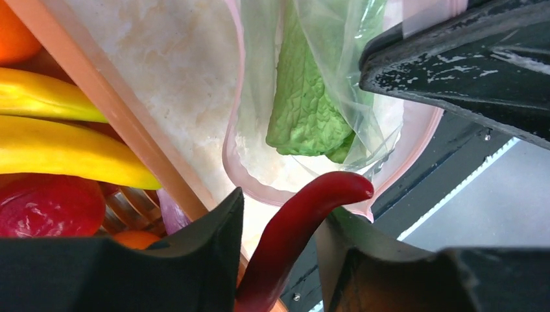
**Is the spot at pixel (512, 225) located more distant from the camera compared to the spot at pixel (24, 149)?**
yes

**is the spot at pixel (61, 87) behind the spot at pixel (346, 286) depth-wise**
yes

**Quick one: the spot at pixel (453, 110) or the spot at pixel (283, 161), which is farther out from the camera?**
the spot at pixel (283, 161)

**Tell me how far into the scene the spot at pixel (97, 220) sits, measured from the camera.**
216 mm

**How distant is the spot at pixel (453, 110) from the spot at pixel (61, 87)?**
216 mm

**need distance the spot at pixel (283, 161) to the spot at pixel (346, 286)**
254 mm

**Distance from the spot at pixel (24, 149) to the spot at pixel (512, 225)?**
648 mm

